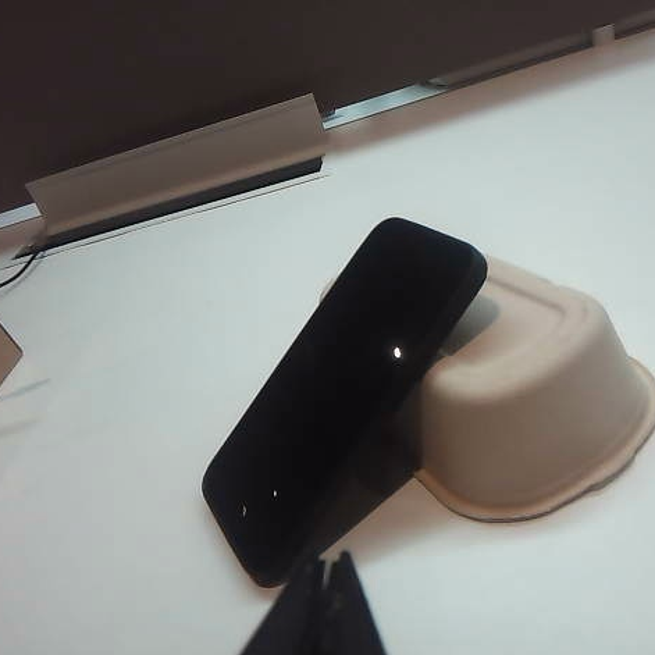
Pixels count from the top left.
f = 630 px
Teleop here, how wide is the upturned cream tray at (550, 390) so I can set the jaws? Report lengths in m.
=> About 0.085 m
For the log: distance between the phone at (348, 390) and the upturned cream tray at (550, 390)? Report lengths in m.
=> About 0.080 m
